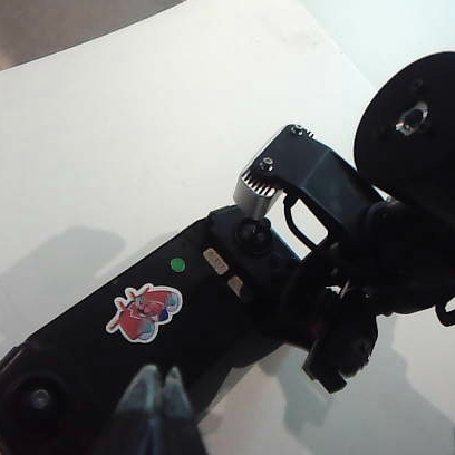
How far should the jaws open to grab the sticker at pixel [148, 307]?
The sticker at pixel [148, 307]: about 4 centimetres.
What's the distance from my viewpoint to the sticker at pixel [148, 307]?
Maybe 32 centimetres.
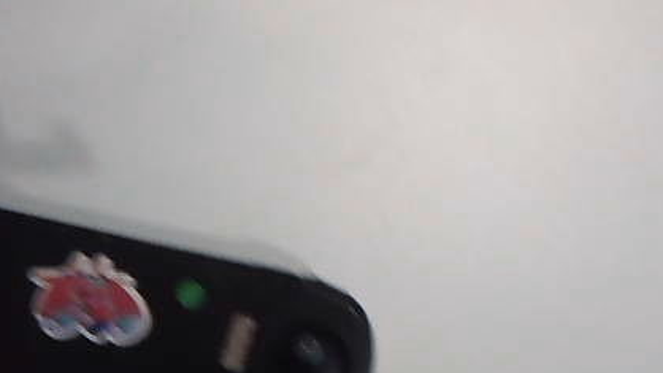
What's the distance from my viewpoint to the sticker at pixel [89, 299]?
Maybe 28 centimetres.
